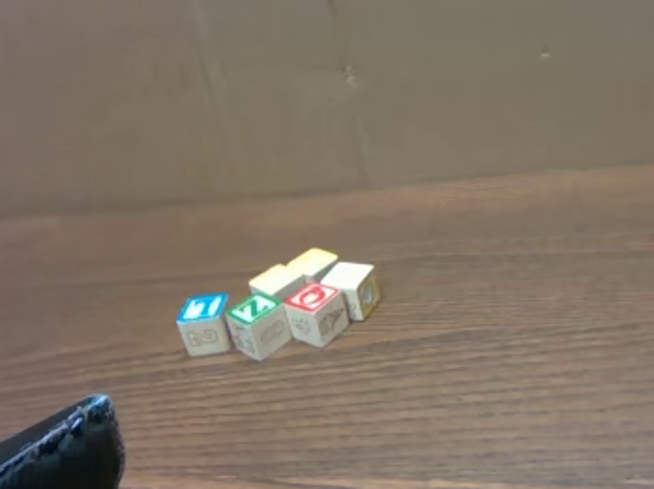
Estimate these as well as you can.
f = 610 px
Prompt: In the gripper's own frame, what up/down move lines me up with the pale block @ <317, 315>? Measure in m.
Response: 0.164 m down.

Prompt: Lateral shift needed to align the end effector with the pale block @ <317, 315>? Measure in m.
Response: 0.064 m left.

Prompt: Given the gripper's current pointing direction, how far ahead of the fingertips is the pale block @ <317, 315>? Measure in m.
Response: Approx. 0.268 m.

